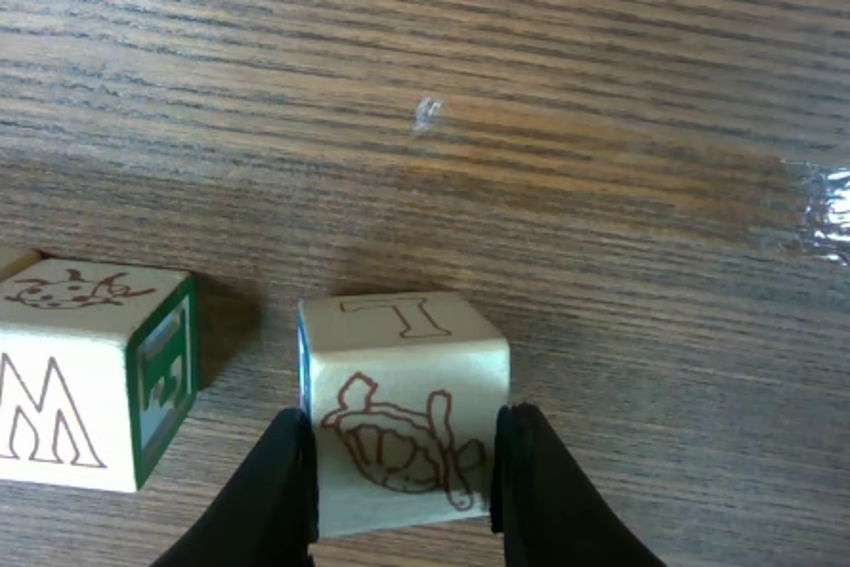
What's the pale wooden cube near [403, 356]'s width, in cm?

2.9

I need the actual distance from the red drawing near [409, 459] to the pale wooden cube near [403, 356], not the on-screen one. [cm]

1.7

